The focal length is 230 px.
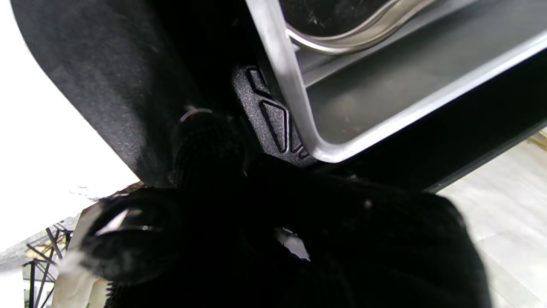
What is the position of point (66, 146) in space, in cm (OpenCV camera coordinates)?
(-28.9, -1.4, 33.1)

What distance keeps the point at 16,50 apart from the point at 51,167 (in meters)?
0.18

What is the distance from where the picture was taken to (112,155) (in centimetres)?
37.7

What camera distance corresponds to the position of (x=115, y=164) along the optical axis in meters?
0.39

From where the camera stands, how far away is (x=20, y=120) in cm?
28.1

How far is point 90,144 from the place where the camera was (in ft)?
1.14

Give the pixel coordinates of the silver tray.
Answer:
(384, 94)

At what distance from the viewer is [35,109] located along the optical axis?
0.921ft

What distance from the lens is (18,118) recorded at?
10.93 inches

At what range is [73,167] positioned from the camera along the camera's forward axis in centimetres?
35.9

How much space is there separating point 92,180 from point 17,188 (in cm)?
9.2

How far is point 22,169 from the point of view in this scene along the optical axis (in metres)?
0.32

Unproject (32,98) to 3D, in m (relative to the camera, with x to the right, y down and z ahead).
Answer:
(-0.278, -0.069, 0.271)

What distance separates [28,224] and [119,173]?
0.575 ft
